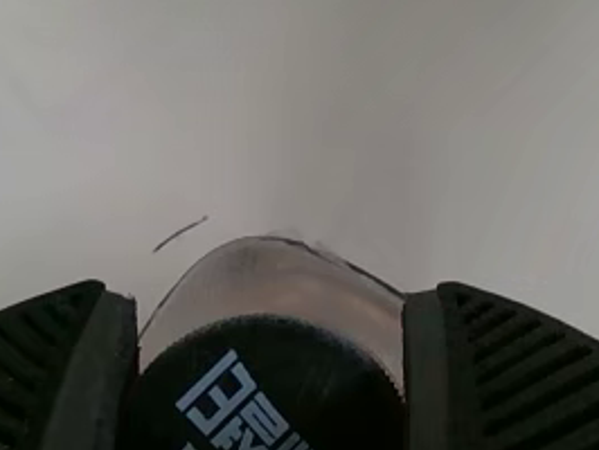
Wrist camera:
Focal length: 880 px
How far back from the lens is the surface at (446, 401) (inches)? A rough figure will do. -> Roughly 4in.
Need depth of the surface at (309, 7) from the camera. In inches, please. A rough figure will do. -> Roughly 13in.
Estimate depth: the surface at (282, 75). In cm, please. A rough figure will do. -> Roughly 33cm.
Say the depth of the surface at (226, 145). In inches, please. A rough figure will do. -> Roughly 13in.
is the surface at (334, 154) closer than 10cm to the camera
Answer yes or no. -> No.
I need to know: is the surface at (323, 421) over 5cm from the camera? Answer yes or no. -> Yes.
